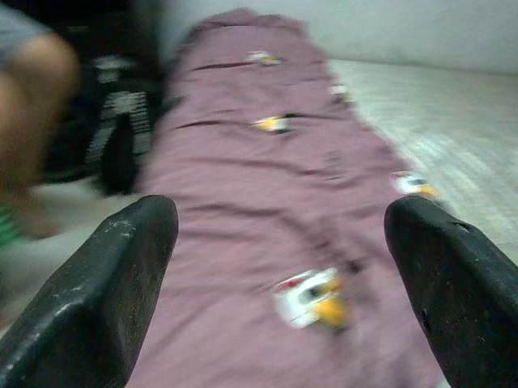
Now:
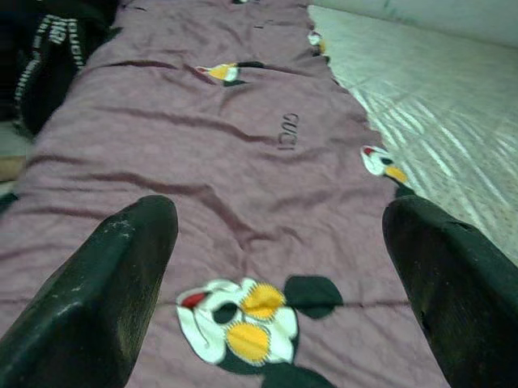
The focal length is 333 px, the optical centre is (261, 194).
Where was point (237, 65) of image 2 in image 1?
[281, 116]
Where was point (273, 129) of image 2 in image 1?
[322, 164]
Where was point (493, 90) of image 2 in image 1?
[505, 116]
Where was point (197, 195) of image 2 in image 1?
[275, 216]
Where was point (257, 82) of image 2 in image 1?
[301, 129]
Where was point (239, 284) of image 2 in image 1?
[322, 275]
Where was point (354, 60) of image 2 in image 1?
[375, 102]
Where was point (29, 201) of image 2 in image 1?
hidden
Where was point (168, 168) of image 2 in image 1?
[250, 198]
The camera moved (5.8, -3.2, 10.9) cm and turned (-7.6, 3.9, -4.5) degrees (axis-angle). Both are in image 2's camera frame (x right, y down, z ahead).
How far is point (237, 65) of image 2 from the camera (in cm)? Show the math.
Match in image 1: (281, 116)
Lens distortion: small
Corrected for the turn = (281, 116) rotated by (7.6, -3.9, 4.5) degrees = (267, 69)
Disparity in x = 267 − 237 = 30 px
Pixels from centre = 267 − 261 = 6 px
Depth = (focal length × move right − pixels from centre × move ahead) / disparity = (333 × 5.8 − 6 × 10.9) / 30 = (1931.4 − 65.4) / 30 = 1866 / 30 = 62.2 cm
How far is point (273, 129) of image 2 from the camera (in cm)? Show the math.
Match in image 1: (322, 164)
Lens distortion: small
Corrected for the turn = (322, 164) rotated by (7.6, -3.9, 4.5) degrees = (304, 123)
Disparity in x = 304 − 273 = 31 px
Pixels from centre = 304 − 261 = 43 px
Depth = (focal length × move right − pixels from centre × move ahead) / disparity = (333 × 5.8 − 43 × 10.9) / 31 = (1931.4 − 468.7) / 31 = 1462.7 / 31 = 47.2 cm
